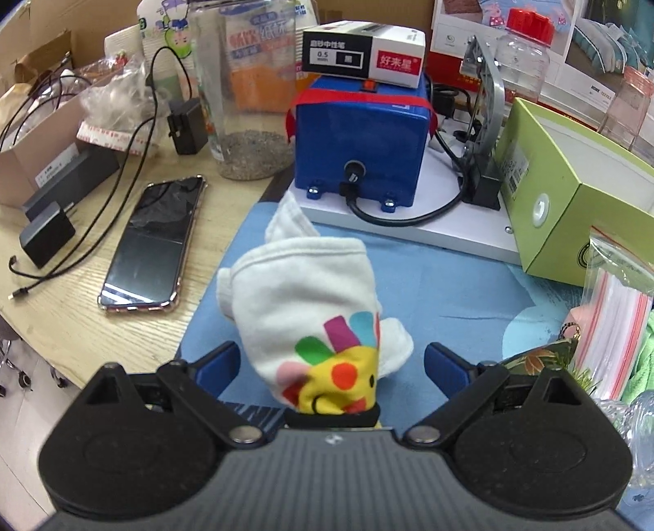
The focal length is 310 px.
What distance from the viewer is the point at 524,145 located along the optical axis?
21.3 cm

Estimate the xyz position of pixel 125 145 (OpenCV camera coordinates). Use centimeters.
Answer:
(-23.1, -13.9, 25.4)

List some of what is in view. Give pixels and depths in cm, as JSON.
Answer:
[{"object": "white sock", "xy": [303, 298], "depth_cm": 11.5}]

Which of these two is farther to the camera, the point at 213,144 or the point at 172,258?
the point at 213,144

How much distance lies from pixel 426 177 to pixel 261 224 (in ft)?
0.513

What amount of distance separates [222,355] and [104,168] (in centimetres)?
36.1

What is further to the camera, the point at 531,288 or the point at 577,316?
the point at 531,288

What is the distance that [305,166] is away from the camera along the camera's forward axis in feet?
0.752

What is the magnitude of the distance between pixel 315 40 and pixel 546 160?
0.670 ft

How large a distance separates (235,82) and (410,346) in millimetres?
242

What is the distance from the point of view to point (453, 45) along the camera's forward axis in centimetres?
31.0

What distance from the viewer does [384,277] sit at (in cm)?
21.5

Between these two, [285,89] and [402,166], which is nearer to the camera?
[402,166]

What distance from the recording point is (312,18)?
28.9cm

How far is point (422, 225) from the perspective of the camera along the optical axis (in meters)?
0.227

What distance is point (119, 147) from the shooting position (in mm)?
251

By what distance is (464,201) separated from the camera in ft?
0.815

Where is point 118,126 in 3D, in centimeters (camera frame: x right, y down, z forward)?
(-25.8, -17.2, 26.2)
